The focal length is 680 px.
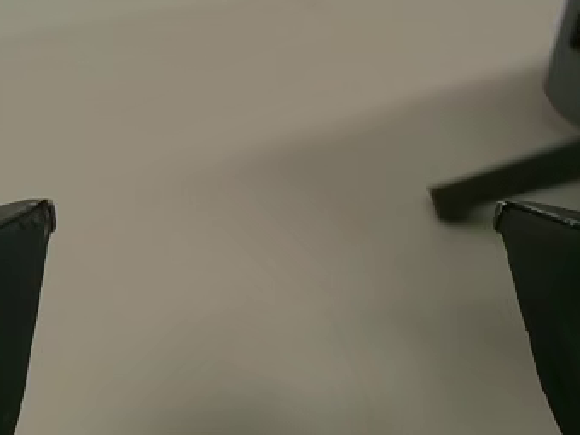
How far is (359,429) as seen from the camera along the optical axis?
0.160 metres

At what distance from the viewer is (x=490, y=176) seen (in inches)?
8.16

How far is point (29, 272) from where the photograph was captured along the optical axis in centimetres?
8.9

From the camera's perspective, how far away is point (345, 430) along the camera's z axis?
6.31 inches

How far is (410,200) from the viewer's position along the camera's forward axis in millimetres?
230
